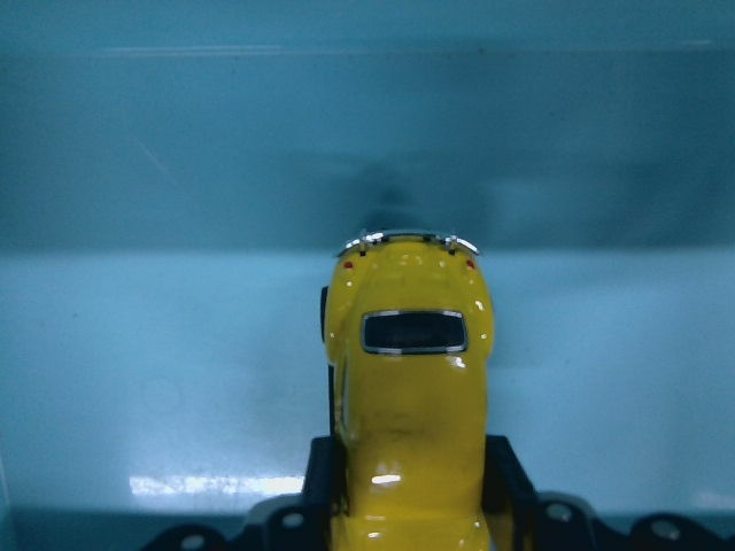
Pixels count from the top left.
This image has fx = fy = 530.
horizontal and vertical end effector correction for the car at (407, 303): 0.3 cm to the left; 5.4 cm up
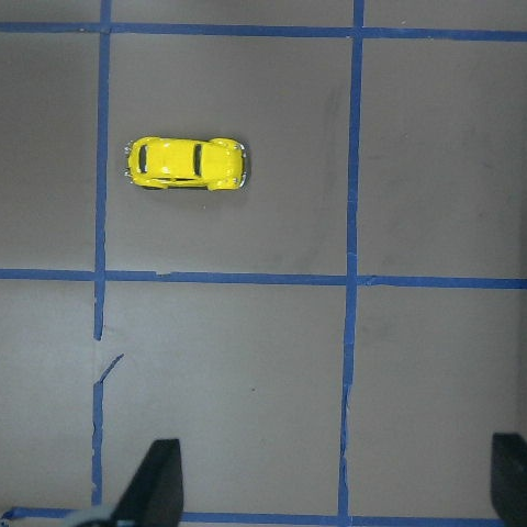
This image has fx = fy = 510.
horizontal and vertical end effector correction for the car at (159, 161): 13.8 cm to the left; 12.2 cm up
